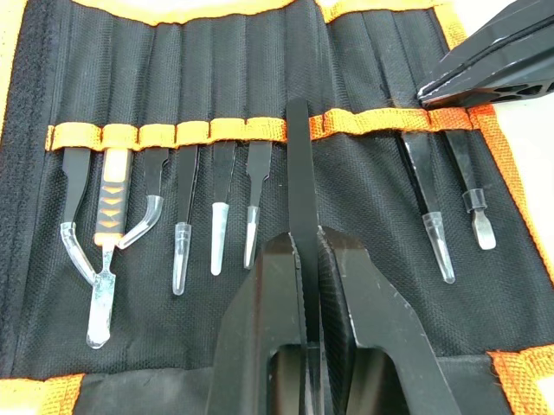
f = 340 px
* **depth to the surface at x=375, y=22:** 15.4 cm
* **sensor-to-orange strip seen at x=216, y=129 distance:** 13.3 cm
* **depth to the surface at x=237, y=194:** 12.7 cm
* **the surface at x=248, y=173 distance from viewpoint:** 12.9 cm
